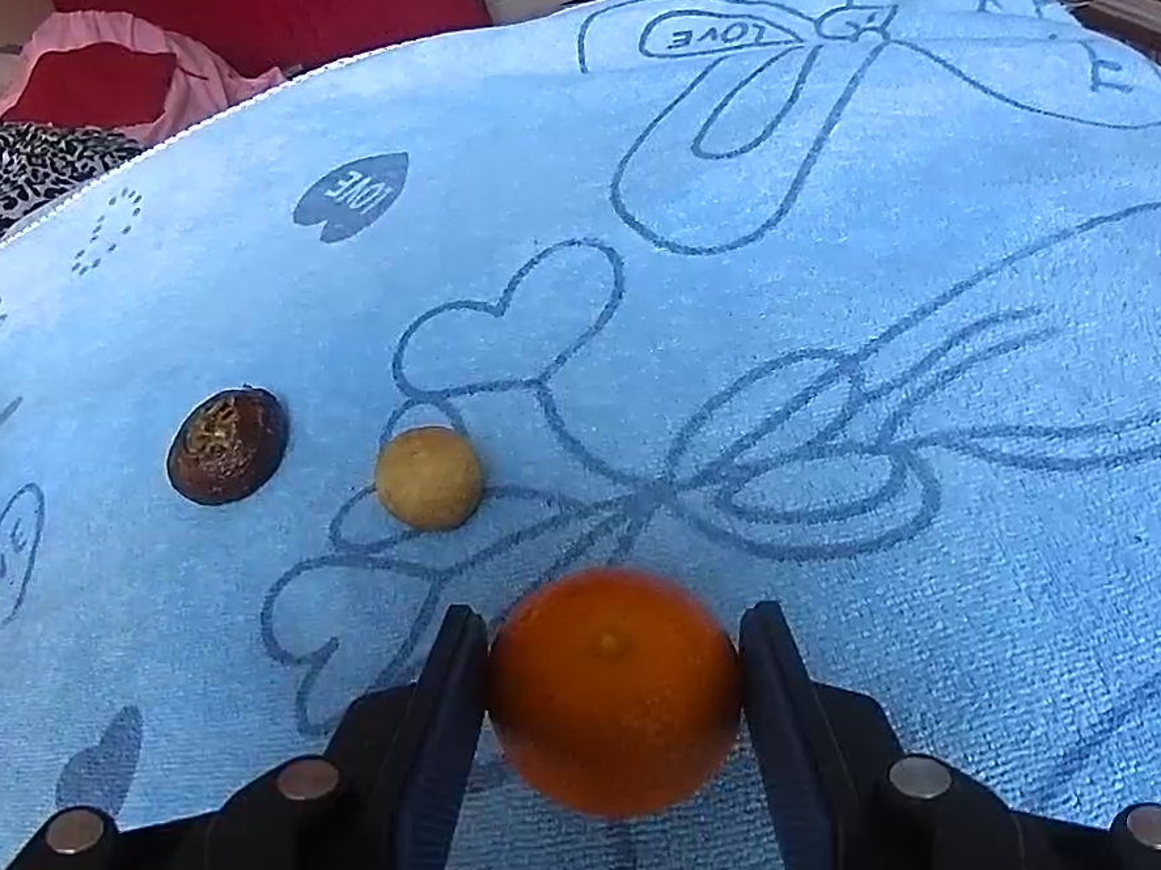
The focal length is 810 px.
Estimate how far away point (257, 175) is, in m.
0.406
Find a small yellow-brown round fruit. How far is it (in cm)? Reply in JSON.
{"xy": [427, 474], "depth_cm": 18.5}
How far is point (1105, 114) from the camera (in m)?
0.246
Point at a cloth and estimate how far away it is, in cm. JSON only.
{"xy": [210, 84], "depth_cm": 187.9}
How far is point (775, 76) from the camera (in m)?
0.298
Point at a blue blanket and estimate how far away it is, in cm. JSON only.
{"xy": [827, 279], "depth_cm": 21.9}
